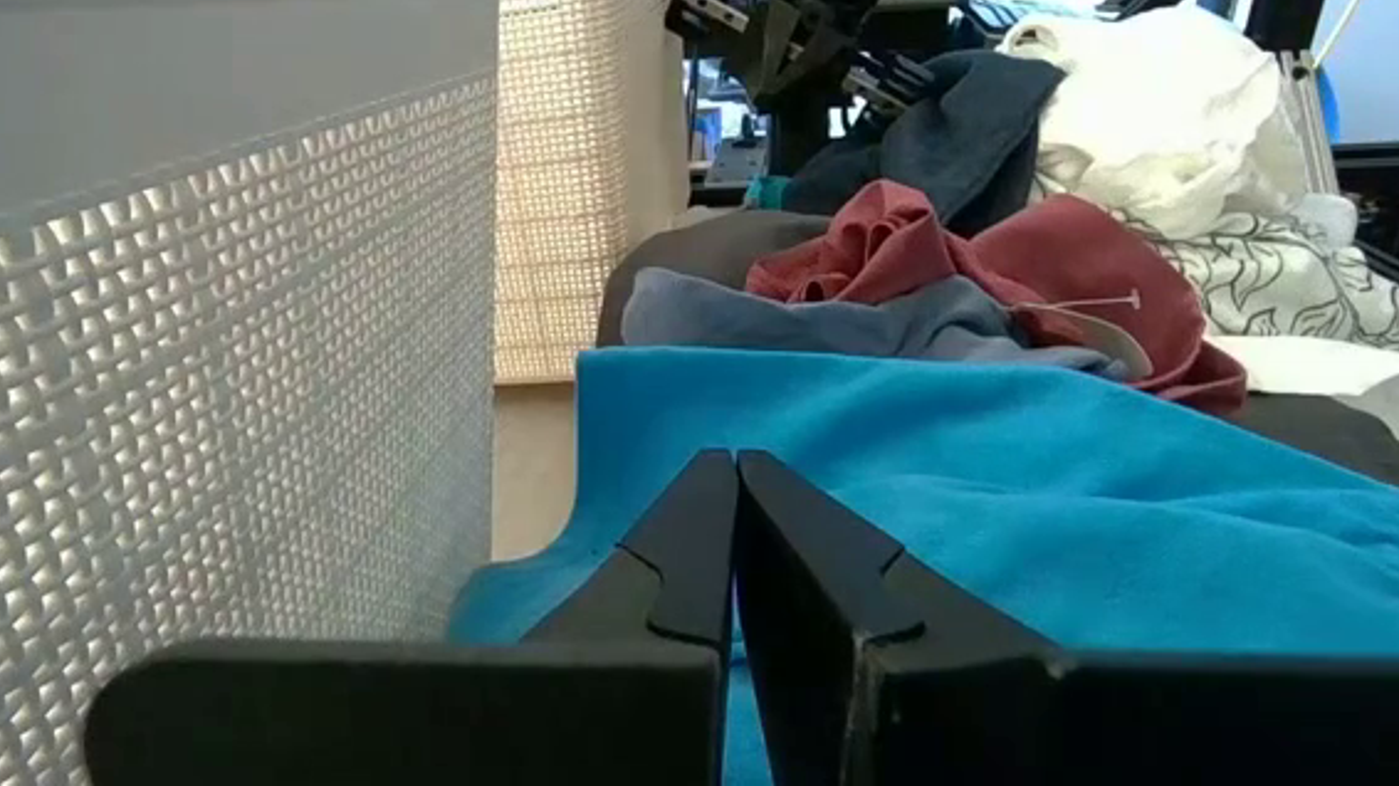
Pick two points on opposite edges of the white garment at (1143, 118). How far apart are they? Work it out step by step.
Actual size ≈ 13.7 cm
Endpoints: (1041, 144), (1283, 84)
Size in the image = √((1283 − 1041)² + (144 − 84)²) = 249 px
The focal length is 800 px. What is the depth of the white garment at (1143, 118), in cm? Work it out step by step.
Distance = focal length × actual size / size in the image = 800 × 13.7 / 249 = 44.0 cm
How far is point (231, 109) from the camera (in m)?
0.13
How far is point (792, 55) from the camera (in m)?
0.50
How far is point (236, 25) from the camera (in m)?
0.12
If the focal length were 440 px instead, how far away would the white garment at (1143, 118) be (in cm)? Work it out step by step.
Distance = focal length × actual size / size in the image = 440 × 13.7 / 249 = 24.2 cm
